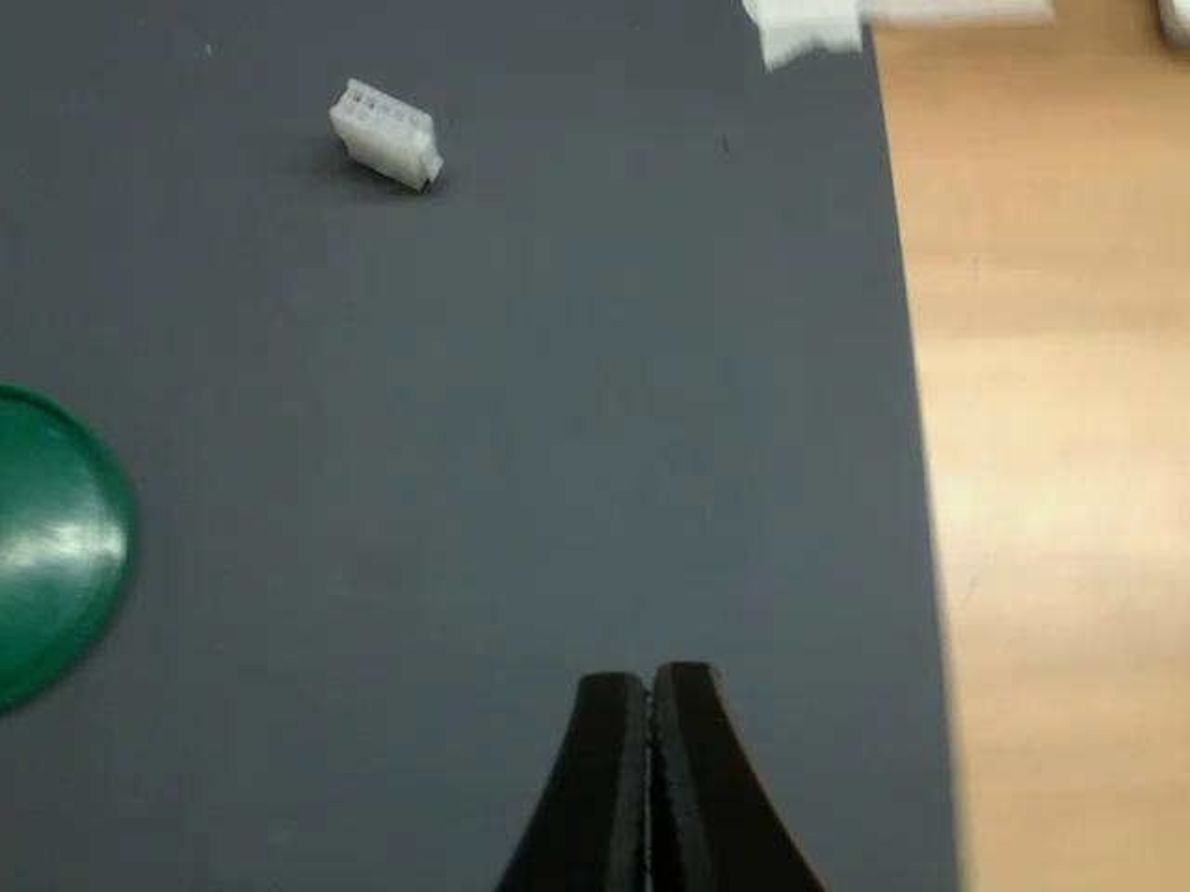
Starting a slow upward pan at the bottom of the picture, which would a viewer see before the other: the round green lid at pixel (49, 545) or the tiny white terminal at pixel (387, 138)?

the round green lid

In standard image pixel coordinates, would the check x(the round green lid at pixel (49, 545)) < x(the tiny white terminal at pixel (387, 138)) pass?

yes

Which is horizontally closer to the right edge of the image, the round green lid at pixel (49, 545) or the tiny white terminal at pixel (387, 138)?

the tiny white terminal

